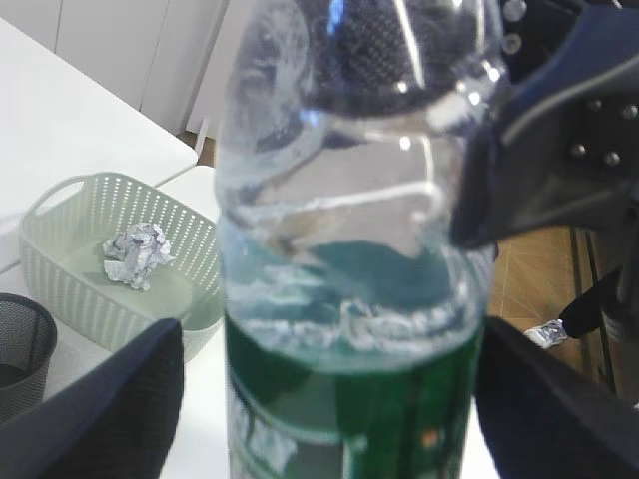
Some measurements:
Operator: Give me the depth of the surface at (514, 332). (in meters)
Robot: 0.11m
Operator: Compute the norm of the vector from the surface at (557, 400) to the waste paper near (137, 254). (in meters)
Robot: 0.51m
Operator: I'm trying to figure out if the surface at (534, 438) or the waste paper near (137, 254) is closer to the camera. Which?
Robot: the surface at (534, 438)
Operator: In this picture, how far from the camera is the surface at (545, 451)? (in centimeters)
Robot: 9cm
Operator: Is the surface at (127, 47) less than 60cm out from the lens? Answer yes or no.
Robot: no
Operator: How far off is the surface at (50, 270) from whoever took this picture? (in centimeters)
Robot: 44cm
